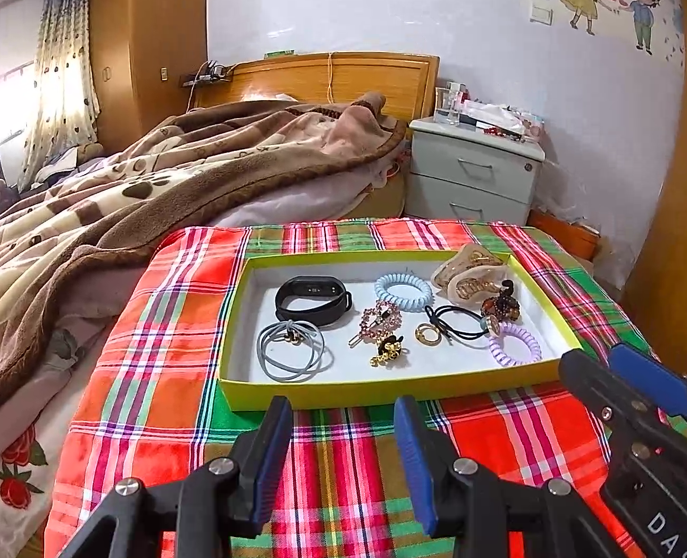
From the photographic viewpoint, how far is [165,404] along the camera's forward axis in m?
0.197

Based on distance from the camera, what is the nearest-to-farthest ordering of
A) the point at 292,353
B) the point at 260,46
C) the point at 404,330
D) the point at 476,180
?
the point at 292,353, the point at 404,330, the point at 476,180, the point at 260,46

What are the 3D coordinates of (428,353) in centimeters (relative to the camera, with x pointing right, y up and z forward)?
(6.7, -5.8, 24.5)

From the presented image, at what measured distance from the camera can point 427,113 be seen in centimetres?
113.2

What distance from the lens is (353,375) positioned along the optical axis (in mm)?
225

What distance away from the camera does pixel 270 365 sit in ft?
0.761

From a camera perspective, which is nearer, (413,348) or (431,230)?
(413,348)

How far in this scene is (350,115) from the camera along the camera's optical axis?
2.901 ft

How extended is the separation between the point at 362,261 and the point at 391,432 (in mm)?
171

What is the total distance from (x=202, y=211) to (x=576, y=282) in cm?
56.9

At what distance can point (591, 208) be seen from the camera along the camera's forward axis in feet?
3.425

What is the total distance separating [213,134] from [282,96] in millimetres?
448

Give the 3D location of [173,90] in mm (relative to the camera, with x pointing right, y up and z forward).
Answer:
(-998, 1170, 1515)

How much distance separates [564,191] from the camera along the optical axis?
95.4 centimetres

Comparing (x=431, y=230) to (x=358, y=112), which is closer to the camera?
(x=431, y=230)

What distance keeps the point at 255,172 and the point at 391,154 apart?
1.570 feet

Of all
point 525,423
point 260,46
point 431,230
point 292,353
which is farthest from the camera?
point 260,46

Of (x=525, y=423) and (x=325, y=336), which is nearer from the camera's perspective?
(x=525, y=423)

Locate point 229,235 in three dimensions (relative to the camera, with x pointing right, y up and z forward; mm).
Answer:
(-144, 58, 394)

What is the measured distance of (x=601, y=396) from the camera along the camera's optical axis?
0.284ft

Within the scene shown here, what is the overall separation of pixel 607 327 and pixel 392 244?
10.79 inches

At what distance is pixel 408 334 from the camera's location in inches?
10.33

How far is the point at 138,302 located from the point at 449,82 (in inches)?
54.36
